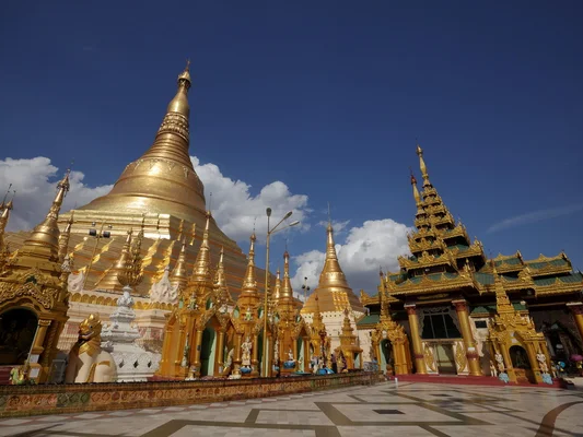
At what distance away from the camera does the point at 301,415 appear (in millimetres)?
7746

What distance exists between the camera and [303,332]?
71.2 feet

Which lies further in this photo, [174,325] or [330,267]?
[330,267]

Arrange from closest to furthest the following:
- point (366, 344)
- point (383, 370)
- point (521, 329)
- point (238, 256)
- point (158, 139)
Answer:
point (521, 329) → point (383, 370) → point (366, 344) → point (238, 256) → point (158, 139)

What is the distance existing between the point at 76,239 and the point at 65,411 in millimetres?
24105

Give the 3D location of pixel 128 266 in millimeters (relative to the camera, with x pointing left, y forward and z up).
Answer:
(10826, 20173, -3168)

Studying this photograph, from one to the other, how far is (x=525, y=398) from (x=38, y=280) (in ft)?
57.3

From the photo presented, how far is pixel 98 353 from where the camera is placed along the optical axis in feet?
31.8

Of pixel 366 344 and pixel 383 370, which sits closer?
pixel 383 370

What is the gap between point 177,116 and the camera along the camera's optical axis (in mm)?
44745

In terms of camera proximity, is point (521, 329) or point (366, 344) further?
point (366, 344)

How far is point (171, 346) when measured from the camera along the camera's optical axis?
1425cm

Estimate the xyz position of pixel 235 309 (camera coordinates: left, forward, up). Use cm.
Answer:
(320, 1757, -522)

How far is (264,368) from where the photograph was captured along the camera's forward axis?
1474cm

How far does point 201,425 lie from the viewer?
6232mm

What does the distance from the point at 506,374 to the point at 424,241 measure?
1047 cm

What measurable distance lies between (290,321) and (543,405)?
550 inches

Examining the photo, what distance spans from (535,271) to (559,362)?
5805 mm

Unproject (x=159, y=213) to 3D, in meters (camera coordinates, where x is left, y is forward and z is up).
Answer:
(13.89, 31.99, 0.49)

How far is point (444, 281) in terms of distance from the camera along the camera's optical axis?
20646 millimetres

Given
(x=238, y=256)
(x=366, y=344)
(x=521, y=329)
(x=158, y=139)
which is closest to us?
(x=521, y=329)

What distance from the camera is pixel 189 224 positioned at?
32790 millimetres

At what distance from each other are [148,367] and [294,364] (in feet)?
32.3
